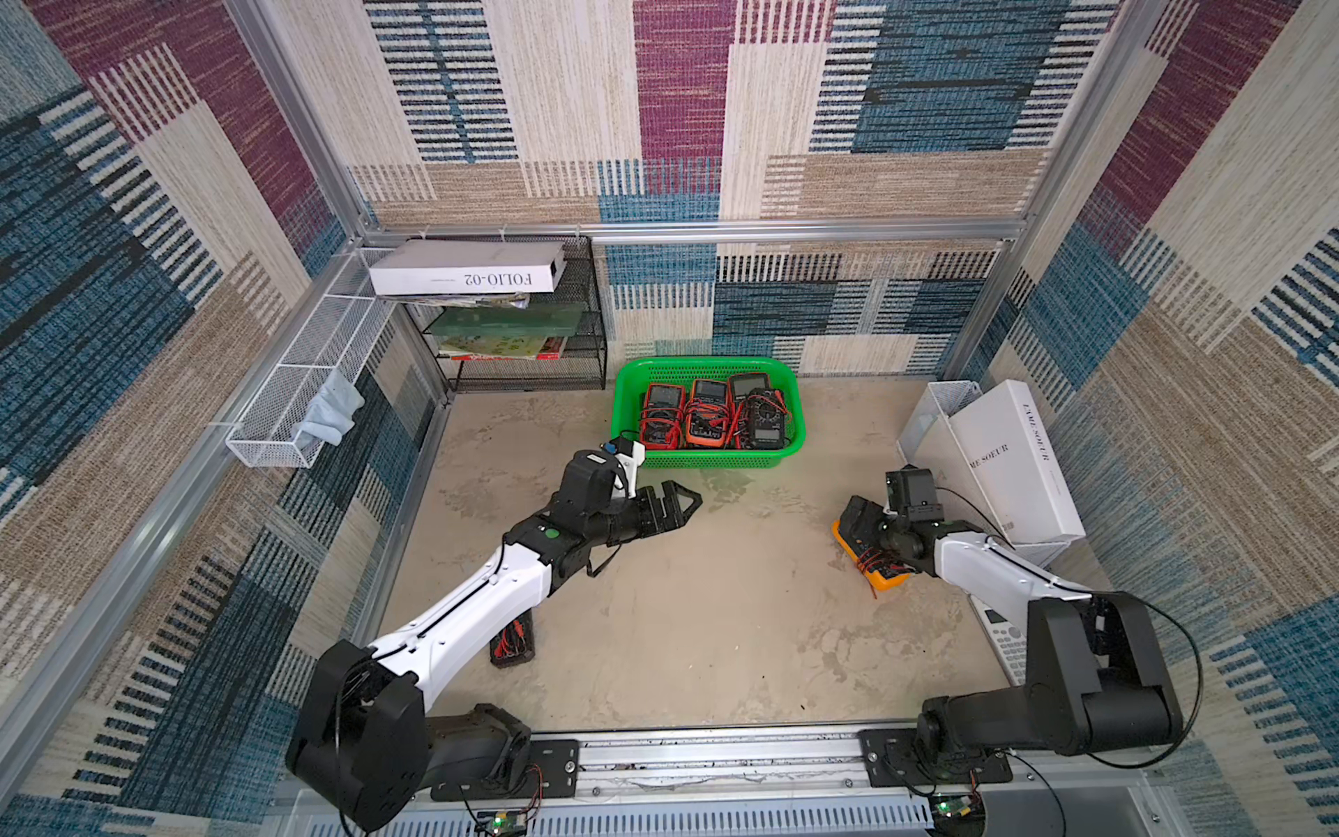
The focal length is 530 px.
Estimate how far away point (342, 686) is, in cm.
41.5
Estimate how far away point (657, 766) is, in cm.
76.5
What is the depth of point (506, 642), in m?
0.81
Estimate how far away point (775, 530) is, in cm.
100.4
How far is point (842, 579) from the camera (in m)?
0.93
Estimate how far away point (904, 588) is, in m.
0.92
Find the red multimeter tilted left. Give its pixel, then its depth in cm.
(664, 406), 108.3 cm
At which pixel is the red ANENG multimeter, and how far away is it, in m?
(744, 385), 1.085 m
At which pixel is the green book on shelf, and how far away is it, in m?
(481, 330), 0.955 m
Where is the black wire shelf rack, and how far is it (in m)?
(587, 358), 1.034 m
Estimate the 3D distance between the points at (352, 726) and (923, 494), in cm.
68.8
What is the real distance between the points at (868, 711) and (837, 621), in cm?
13.9
